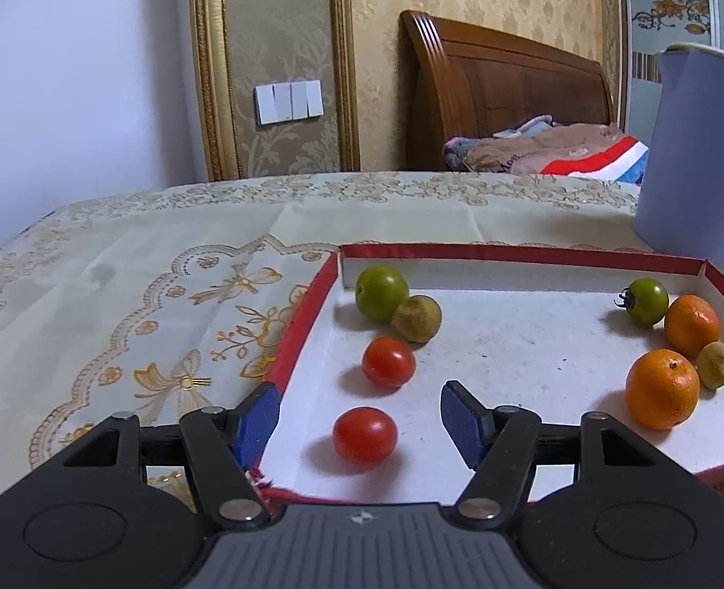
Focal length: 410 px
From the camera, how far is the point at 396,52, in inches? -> The depth is 40.8 in.
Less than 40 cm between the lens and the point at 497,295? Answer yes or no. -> yes
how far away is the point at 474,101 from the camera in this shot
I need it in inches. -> It's roughly 45.8 in from the lens.
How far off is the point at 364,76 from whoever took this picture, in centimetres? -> I'd estimate 99.9 cm.
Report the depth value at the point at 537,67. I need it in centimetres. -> Depth: 139.7 cm.
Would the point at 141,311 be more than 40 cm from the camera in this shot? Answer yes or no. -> no
